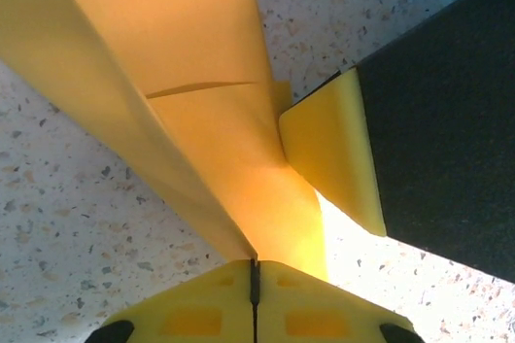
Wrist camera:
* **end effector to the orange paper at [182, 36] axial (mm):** 32
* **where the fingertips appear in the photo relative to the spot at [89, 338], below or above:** above
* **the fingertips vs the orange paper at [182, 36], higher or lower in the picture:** lower
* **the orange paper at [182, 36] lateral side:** left
